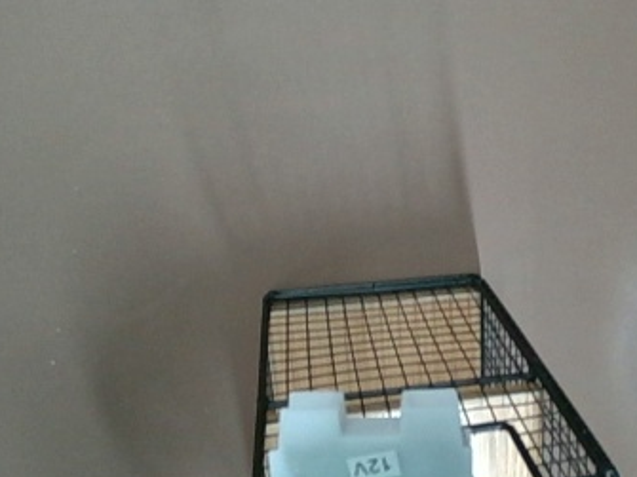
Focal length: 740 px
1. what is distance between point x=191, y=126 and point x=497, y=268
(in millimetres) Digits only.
234
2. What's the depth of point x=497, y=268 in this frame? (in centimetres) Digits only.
53.3
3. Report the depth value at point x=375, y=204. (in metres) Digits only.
0.516
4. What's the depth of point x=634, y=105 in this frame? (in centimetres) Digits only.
50.1
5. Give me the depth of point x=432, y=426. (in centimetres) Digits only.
12.9
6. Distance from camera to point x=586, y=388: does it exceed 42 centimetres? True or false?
True.
